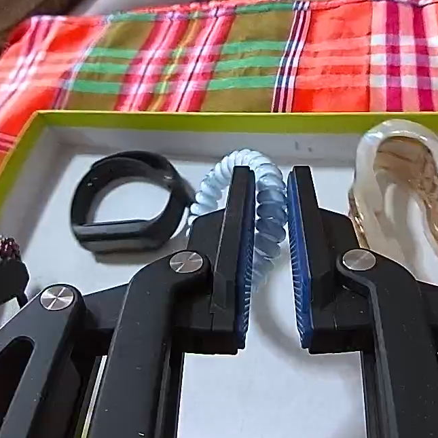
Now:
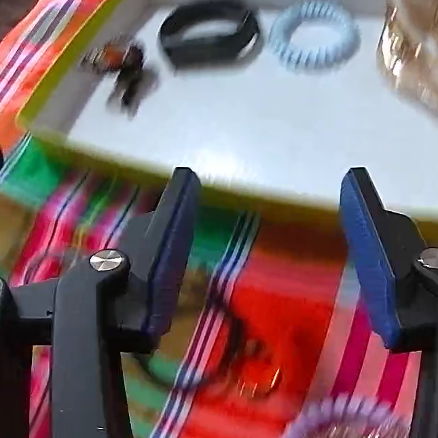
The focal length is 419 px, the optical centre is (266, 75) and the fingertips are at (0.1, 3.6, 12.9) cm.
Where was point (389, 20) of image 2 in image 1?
[360, 191]
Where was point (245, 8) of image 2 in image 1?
[173, 169]
